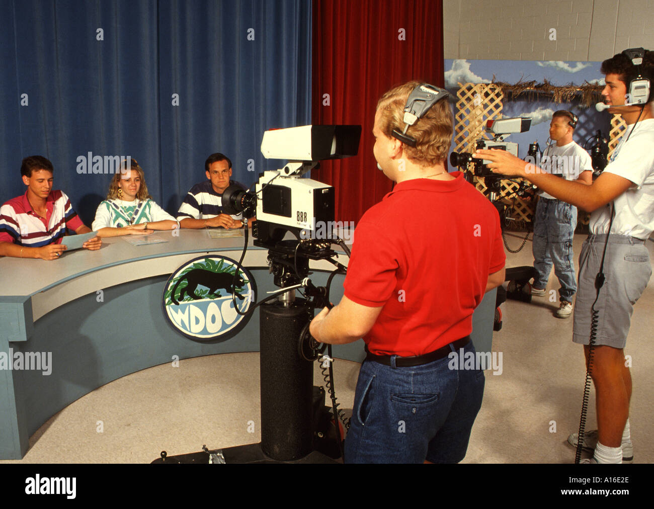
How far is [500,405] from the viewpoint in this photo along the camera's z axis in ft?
7.48

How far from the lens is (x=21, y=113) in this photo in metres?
3.01

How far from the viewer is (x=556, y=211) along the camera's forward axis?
135 inches

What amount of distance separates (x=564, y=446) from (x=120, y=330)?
196 cm

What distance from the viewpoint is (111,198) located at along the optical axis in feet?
9.59

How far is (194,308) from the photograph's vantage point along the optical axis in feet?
8.22

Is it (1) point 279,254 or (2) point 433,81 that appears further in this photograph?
(2) point 433,81

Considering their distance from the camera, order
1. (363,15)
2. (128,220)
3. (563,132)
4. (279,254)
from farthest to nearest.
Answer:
(363,15)
(563,132)
(128,220)
(279,254)

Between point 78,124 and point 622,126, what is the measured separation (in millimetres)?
6369

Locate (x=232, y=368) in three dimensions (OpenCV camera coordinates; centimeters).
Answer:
(-48, 57, 258)

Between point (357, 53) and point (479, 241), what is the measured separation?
12.1 ft

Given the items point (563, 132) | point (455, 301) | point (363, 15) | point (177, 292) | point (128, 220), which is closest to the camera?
point (455, 301)

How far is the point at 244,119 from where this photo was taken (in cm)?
386

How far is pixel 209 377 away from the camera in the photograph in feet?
8.12

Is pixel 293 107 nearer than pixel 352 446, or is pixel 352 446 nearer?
pixel 352 446

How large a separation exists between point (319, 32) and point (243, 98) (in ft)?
2.81

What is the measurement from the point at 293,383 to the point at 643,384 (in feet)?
6.16

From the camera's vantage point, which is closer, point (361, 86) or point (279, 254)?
point (279, 254)

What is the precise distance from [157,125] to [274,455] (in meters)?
2.58

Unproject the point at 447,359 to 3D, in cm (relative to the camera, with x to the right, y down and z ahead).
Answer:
(25, 21, 104)

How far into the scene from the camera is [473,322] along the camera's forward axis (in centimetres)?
248

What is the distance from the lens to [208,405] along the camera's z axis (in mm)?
2238

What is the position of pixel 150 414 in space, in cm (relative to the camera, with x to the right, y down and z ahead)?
(-74, 67, 214)
